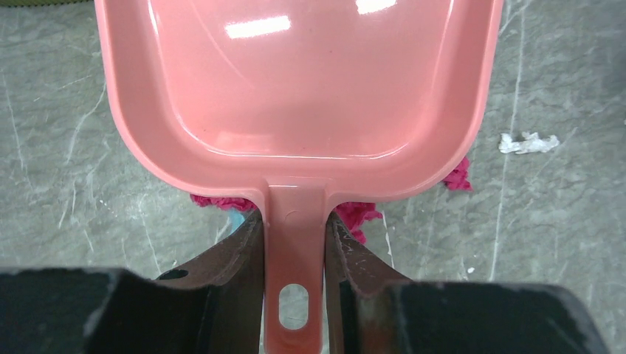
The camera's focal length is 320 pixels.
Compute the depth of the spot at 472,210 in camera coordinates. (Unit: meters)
around 0.338 m
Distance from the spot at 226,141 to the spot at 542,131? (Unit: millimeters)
around 373 mm
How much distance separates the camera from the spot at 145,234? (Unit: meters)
around 0.282 m
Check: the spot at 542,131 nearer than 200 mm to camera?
no
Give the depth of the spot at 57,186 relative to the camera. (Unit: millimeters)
around 273 mm
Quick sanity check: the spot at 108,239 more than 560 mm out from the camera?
no
